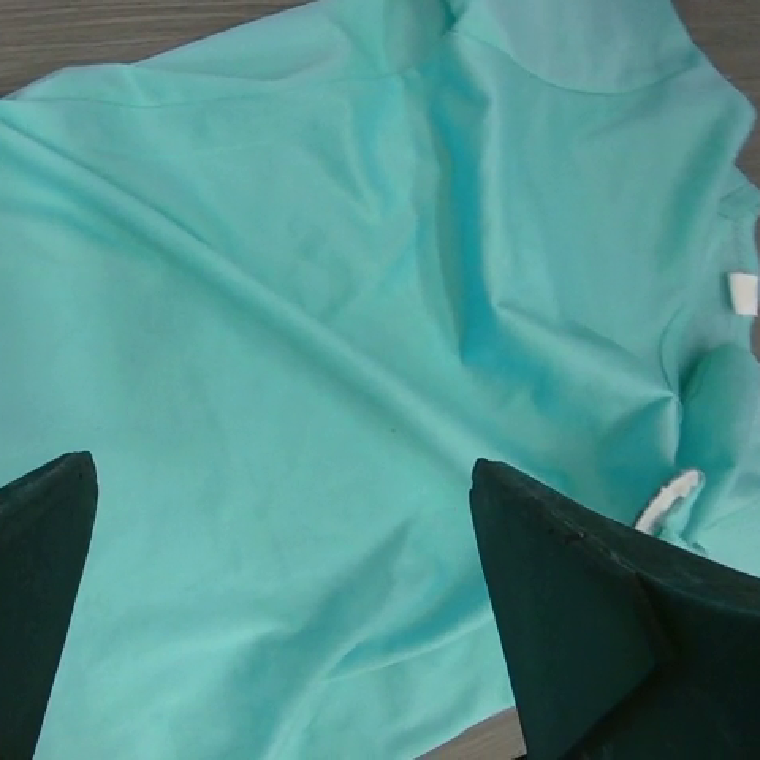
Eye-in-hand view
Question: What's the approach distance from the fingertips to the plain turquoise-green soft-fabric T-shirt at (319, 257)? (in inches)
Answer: The forward distance from the fingertips along the tool axis to the plain turquoise-green soft-fabric T-shirt at (319, 257) is 7.3 in.

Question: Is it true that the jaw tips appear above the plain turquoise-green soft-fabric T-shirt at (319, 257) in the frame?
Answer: No.

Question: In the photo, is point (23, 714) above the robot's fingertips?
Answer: No.

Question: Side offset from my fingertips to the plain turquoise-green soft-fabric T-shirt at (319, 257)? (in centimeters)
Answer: The left/right displacement of the plain turquoise-green soft-fabric T-shirt at (319, 257) relative to the tool tip is 1.7 cm right.

